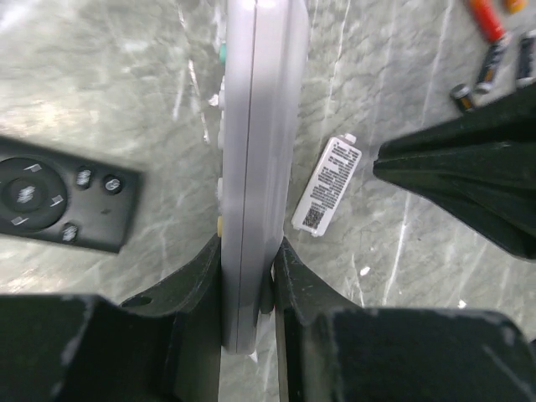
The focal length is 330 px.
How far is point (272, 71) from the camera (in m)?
0.075
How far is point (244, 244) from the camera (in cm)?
9.9
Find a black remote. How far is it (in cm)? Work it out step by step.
Pixel: (60, 197)
Edges: (51, 241), (72, 155)
Size in pixels = √((72 - 51)² + (241 - 155)²) = 89 px
Actual size ≈ 3.7 cm
Distance = focal length · actual size / size in pixels = 330 · 3.7 / 89 = 13.7 cm
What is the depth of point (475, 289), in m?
0.263
